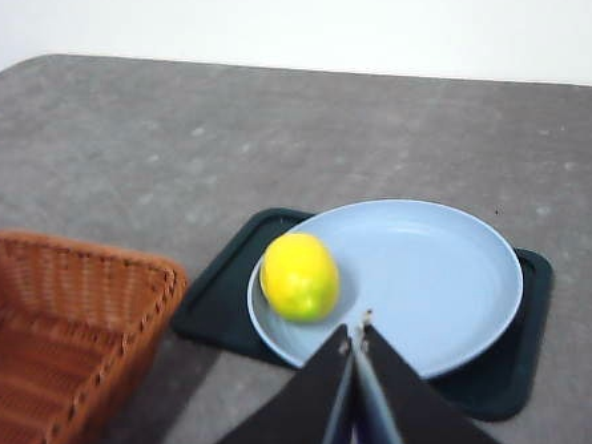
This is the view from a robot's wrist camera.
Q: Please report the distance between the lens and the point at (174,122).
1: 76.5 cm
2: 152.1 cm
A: 1
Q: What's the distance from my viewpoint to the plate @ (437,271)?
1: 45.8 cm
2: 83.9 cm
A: 1
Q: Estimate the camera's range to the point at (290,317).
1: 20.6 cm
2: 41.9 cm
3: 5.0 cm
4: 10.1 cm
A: 2
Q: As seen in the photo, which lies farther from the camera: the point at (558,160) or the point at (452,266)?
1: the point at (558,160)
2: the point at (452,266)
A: 1
